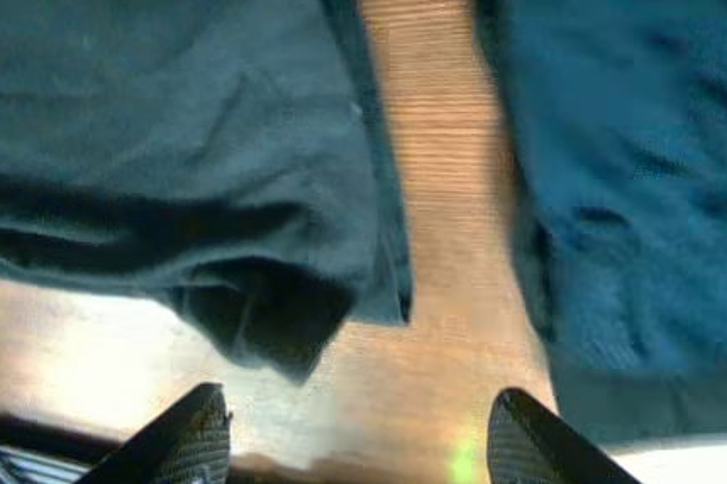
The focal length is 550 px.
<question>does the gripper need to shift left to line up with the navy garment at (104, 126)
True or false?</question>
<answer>True.</answer>
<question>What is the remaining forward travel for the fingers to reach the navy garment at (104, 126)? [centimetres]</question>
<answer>It's 12.7 cm.</answer>
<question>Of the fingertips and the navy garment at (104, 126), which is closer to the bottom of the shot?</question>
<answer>The fingertips are closer to the bottom edge than the navy garment at (104, 126).</answer>
